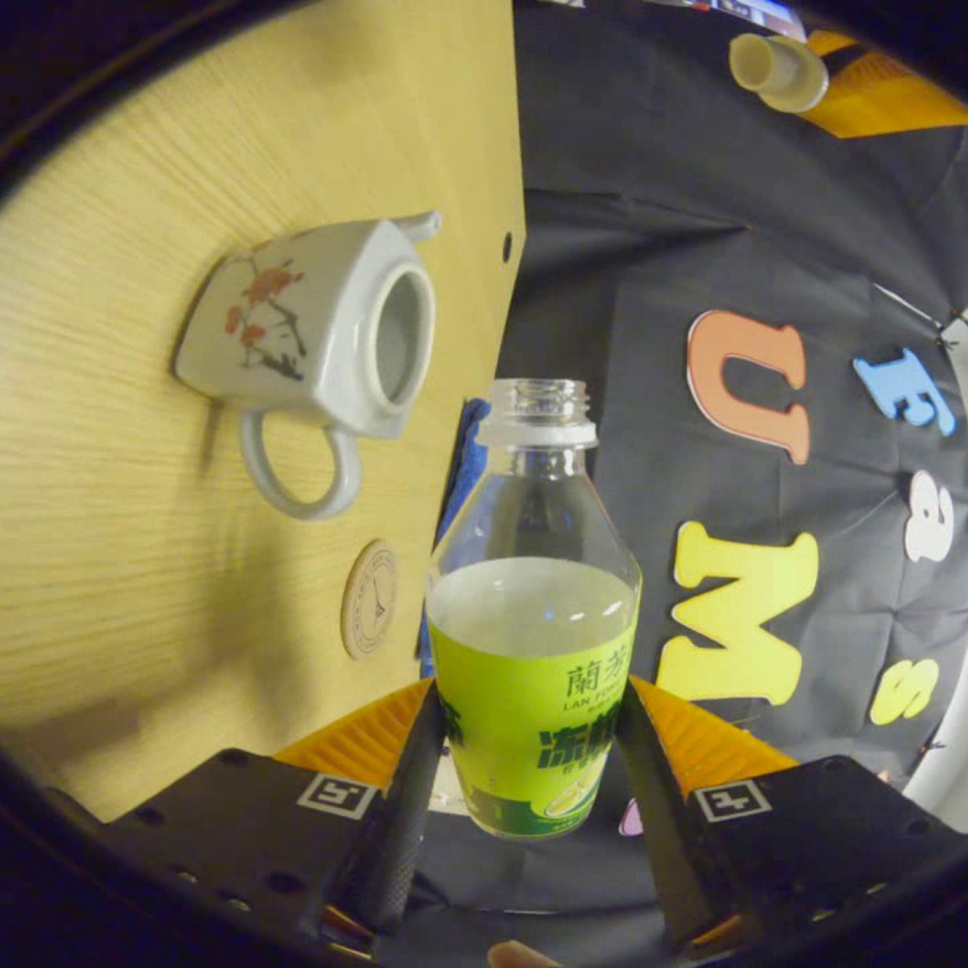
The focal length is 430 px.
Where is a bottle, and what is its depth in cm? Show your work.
Position in the image: (533, 569)
Endpoints: (428, 594), (635, 622)
Apparent size = sqrt((635 - 428)^2 + (622 - 594)^2) = 209 px
Actual size ≈ 5.5 cm
Distance = focal length * actual size / apparent size = 430 * 5.5 / 209 = 11.3 cm
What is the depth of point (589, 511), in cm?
11.2
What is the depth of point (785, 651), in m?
0.64
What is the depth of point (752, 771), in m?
0.07
